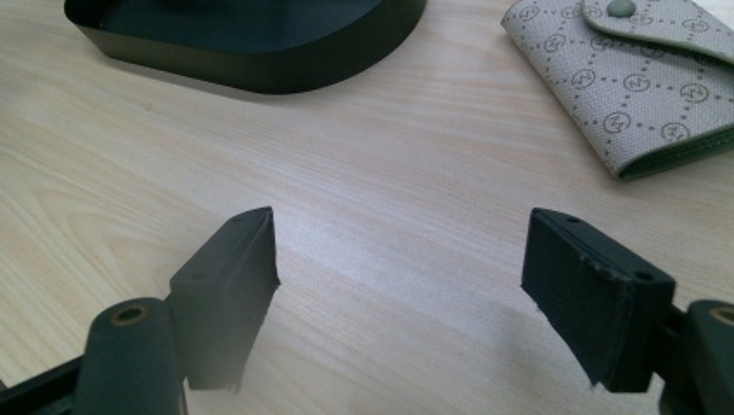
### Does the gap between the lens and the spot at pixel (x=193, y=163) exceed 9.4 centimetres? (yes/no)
Yes.

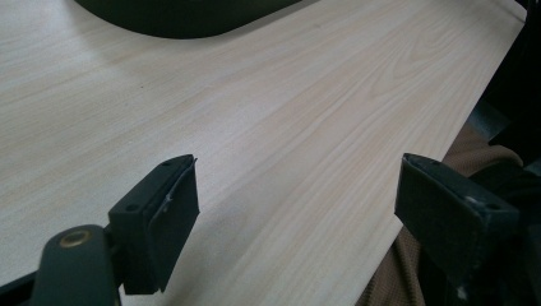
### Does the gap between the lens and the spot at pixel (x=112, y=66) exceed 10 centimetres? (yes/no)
Yes.

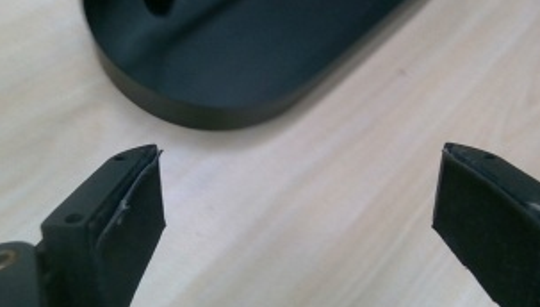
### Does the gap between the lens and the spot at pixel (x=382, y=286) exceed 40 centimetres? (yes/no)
No.

